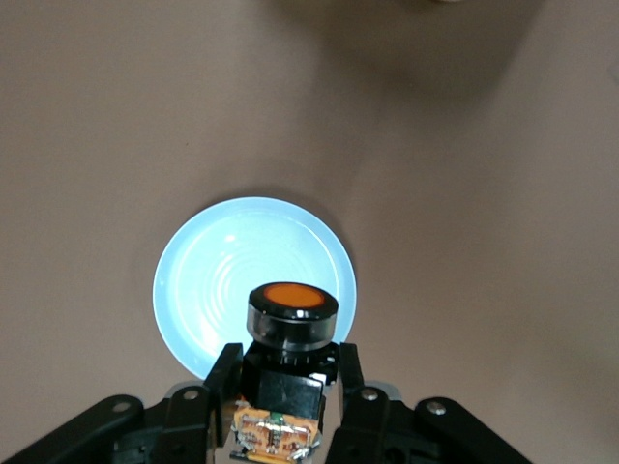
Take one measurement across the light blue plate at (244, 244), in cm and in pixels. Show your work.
Physical size: about 18.2 cm
Edges: (154, 305), (346, 255)
Apparent size = sqrt((346 - 154)^2 + (305 - 255)^2) = 198 px
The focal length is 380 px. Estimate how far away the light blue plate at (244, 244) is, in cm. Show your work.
Depth = focal length * physical size / apparent size = 380 * 18.2 / 198 = 34.9 cm
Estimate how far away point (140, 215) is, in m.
0.344
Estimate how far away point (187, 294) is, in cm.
35.0
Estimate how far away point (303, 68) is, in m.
0.342
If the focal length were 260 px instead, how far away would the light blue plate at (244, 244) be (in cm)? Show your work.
Depth = focal length * physical size / apparent size = 260 * 18.2 / 198 = 23.9 cm
